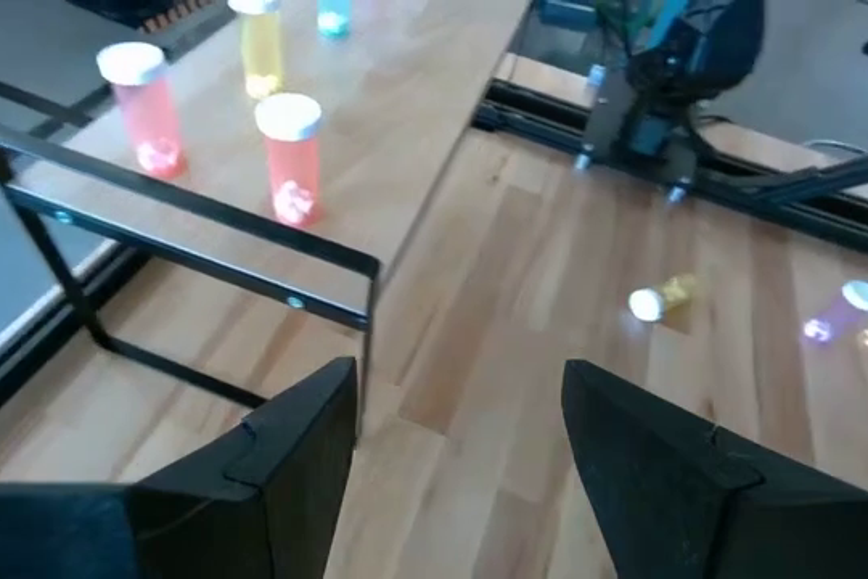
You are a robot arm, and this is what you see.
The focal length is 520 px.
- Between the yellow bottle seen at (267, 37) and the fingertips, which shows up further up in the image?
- the yellow bottle seen at (267, 37)
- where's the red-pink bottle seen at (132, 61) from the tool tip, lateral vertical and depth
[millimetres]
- left 143 millimetres; up 75 millimetres; forward 161 millimetres
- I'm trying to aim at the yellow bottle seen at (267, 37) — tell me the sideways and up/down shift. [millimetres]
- left 103 millimetres; up 93 millimetres
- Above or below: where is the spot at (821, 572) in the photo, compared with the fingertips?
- below
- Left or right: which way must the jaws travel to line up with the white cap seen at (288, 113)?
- left
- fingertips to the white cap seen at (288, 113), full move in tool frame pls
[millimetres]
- left 68 millimetres; up 52 millimetres; forward 140 millimetres
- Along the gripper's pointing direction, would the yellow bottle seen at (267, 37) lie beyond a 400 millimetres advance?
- no
